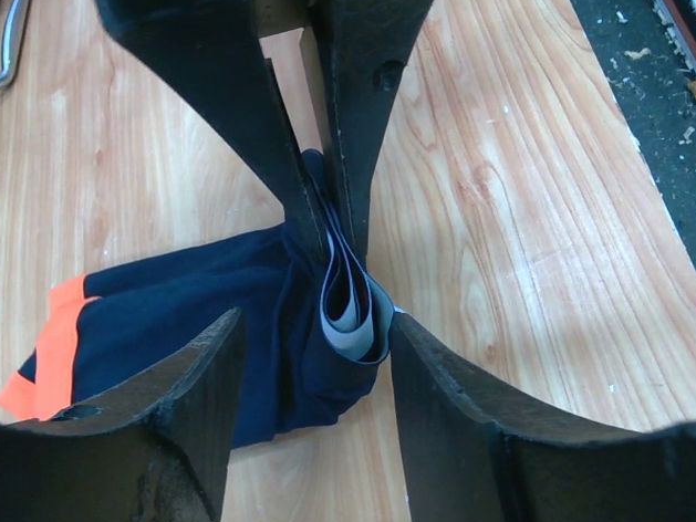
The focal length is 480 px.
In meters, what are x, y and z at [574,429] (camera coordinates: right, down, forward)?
(0.032, 0.024, 0.068)

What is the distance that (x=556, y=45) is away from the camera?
0.21m

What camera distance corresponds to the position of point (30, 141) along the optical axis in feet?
1.01

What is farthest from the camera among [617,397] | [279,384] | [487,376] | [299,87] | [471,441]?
[299,87]

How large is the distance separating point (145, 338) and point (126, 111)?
0.517ft

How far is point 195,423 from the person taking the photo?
82 millimetres

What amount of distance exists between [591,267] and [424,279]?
0.06 m

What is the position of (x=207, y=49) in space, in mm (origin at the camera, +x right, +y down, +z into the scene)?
(-25, -37, 83)

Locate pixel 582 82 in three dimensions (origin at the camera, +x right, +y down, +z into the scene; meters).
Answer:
(0.097, -0.074, 0.203)

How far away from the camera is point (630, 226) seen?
182mm

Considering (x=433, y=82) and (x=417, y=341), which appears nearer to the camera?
(x=417, y=341)

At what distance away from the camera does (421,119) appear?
22.1 centimetres

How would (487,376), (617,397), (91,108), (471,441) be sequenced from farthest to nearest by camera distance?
1. (91,108)
2. (617,397)
3. (487,376)
4. (471,441)

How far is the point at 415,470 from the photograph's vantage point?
0.357ft

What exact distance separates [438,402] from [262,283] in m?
0.13

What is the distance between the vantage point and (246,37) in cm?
8.3

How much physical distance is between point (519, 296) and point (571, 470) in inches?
5.76

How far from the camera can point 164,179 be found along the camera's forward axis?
0.26 metres

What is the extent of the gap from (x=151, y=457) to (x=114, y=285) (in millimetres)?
184

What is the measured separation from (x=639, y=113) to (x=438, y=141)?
3.38 inches

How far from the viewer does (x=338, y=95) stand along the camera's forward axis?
0.11m

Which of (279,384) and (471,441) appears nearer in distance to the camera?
(471,441)

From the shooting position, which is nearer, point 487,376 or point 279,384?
point 487,376
